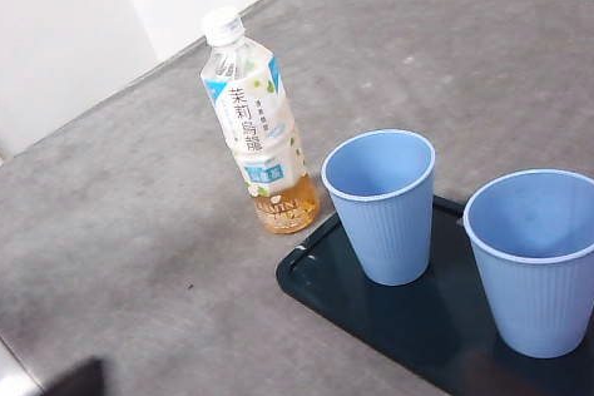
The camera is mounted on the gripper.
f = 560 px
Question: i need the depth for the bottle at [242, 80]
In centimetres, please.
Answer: around 43.0 centimetres

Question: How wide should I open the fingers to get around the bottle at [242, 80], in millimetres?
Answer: around 58 millimetres

